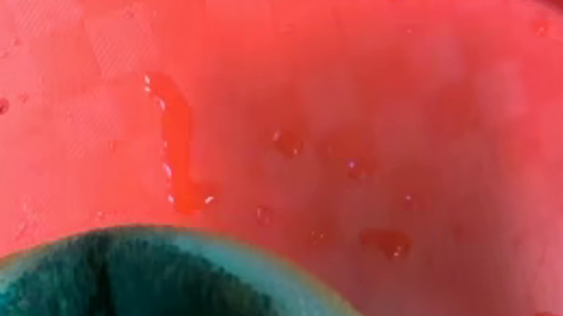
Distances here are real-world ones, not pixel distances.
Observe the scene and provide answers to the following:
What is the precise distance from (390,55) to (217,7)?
0.038 metres

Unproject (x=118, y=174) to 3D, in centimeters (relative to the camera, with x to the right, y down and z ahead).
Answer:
(-3.3, 0.3, 14.0)

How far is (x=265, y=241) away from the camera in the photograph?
0.496 ft

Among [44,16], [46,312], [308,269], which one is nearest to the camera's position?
[46,312]

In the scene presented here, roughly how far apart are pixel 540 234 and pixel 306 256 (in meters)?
0.055

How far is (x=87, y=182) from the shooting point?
0.454ft

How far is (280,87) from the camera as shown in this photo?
0.149 metres

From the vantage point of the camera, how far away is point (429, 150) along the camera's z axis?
160 mm

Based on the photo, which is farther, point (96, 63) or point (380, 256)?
point (380, 256)

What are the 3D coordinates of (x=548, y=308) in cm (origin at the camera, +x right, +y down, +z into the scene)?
(6.1, 3.6, 17.4)

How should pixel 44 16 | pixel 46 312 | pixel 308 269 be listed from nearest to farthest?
pixel 46 312 < pixel 44 16 < pixel 308 269

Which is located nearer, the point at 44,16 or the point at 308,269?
the point at 44,16

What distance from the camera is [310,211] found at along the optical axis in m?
0.153

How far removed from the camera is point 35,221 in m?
0.136

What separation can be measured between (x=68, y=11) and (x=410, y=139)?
77 mm

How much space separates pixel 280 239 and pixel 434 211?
0.035 metres

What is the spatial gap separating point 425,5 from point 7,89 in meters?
0.087

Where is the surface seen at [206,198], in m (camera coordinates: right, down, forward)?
(-0.016, 0.008, 0.146)

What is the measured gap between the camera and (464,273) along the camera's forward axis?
0.166 meters

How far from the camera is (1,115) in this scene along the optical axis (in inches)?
5.20

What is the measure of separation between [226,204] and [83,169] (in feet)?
0.101

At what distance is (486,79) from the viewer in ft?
0.533
